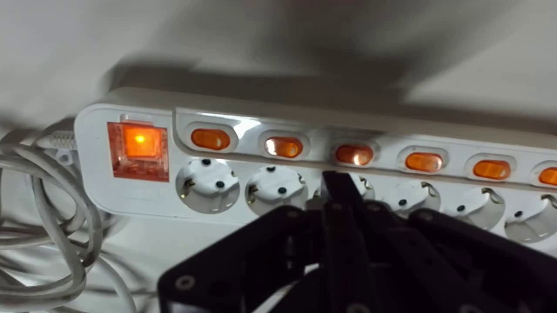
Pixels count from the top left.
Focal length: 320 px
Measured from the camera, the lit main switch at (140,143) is 18.6 cm away.
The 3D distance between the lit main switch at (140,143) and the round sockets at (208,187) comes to 5.3 cm.
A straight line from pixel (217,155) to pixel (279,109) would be 4.9 cm long.
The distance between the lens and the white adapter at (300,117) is 19.1 cm.
